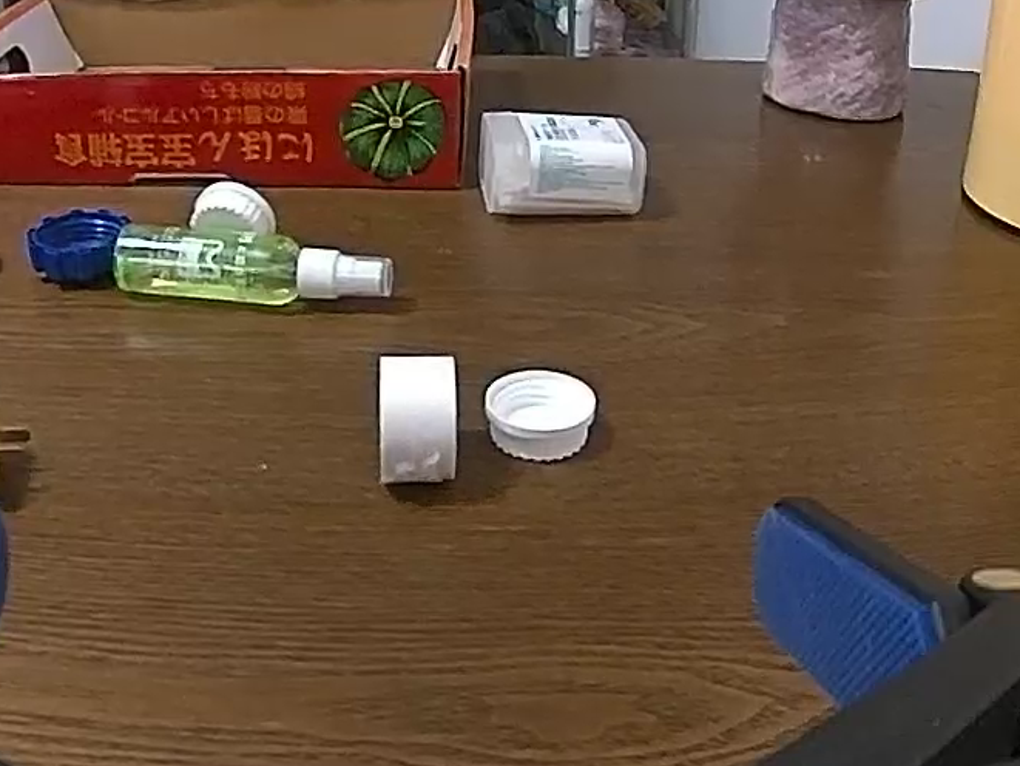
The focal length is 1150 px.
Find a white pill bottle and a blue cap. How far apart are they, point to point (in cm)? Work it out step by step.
White pill bottle: at (562, 164), depth ≈ 59.3 cm
Blue cap: at (77, 244), depth ≈ 54.9 cm
Offset in the image plane ≈ 24.5 cm
Depth offset = 59.3 - 54.9 = 4.4 cm
Total distance = √(offset in the image plane² + depth offset²) = √(24.5² + 4.4²) = 24.9 cm
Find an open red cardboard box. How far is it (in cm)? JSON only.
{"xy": [196, 133], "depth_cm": 64.5}
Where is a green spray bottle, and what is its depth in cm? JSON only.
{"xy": [235, 267], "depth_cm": 51.4}
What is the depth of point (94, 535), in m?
0.38
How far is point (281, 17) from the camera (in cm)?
84.0
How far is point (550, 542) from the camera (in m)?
0.37
